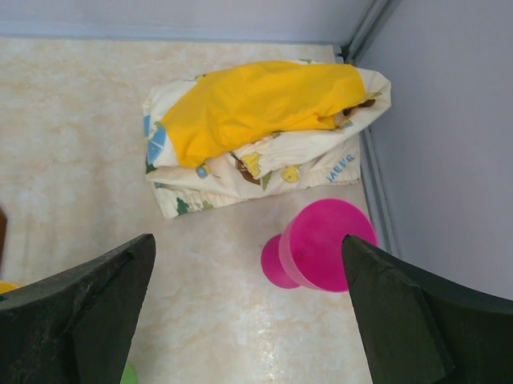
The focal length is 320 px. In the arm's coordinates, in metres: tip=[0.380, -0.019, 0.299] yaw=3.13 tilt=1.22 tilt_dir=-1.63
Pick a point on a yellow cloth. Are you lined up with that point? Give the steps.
Yellow cloth: pixel (239, 104)
Spot straight below the gripper: (222, 282)
Offset right in the picture ≈ 0.010 m
Offset up in the picture ≈ 0.235 m
Picture right, in the arm's axes = (cos(yaw), sin(yaw)) = (cos(3.13), sin(3.13)) = (-1.000, 0.012)
Picture up, in the arm's axes = (-sin(yaw), cos(yaw)) = (-0.012, -1.000)
Move = offset right · picture right + offset up · picture up = 0.010 · (-1.000, 0.012) + 0.235 · (-0.012, -1.000) = (-0.013, -0.235) m
New position = tip + move = (0.380, -0.019) + (-0.013, -0.235) = (0.367, -0.254) m
Distance to move = √((-0.013)² + (-0.235)²) = 0.235 m
Lined up (within 0.02 m)? 0.235 ≥ 0.02, so no
